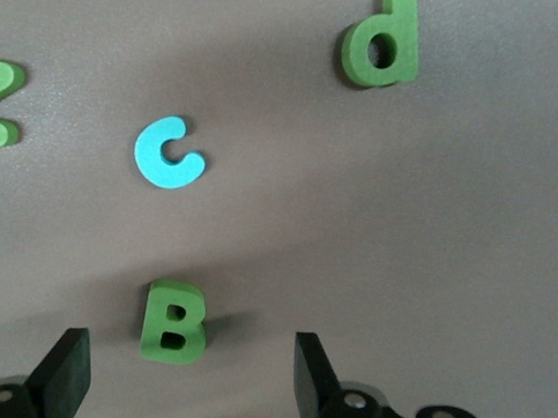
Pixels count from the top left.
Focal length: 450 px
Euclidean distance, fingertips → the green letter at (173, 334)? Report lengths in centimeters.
2 centimetres.
